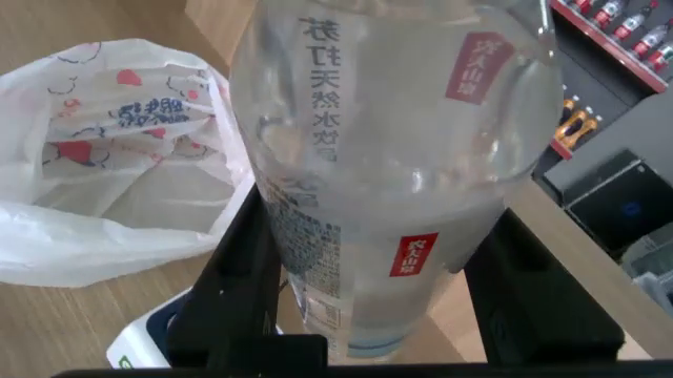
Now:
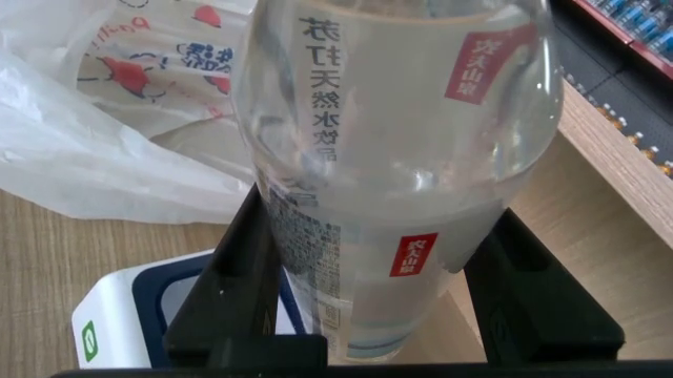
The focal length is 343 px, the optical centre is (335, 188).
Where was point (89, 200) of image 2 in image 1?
[89, 273]
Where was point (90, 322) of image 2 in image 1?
[124, 356]
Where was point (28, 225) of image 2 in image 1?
[49, 303]
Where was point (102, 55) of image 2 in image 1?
[49, 141]
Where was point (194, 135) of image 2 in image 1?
[145, 184]
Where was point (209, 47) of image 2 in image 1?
[137, 104]
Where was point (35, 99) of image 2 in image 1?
[41, 229]
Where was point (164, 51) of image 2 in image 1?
[100, 121]
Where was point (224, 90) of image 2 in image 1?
[159, 136]
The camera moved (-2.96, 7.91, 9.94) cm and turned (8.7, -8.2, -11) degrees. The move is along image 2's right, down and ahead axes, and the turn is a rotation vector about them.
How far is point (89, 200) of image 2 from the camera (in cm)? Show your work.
Match in image 1: (89, 273)
Lens distortion: small
Corrected for the turn = (89, 273) rotated by (-8.7, 8.2, 11) degrees = (134, 278)
Parallax in y = 278 - 200 = 78 px
Pixels from centre = 278 - 188 = 90 px
Depth = (focal length * move down - pixels from centre * move ahead) / parallax = (343 * 7.91 - 90 * 9.94) / 78 = (2713.13 - 894.6) / 78 = 1818.53 / 78 = 23.3 cm
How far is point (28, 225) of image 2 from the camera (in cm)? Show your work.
Match in image 1: (49, 303)
Lens distortion: small
Corrected for the turn = (49, 303) rotated by (-8.7, 8.2, 11) degrees = (93, 298)
Parallax in y = 298 - 225 = 73 px
Pixels from centre = 298 - 188 = 110 px
Depth = (focal length * move down - pixels from centre * move ahead) / parallax = (343 * 7.91 - 110 * 9.94) / 73 = (2713.13 - 1093.4) / 73 = 1619.73 / 73 = 22.2 cm
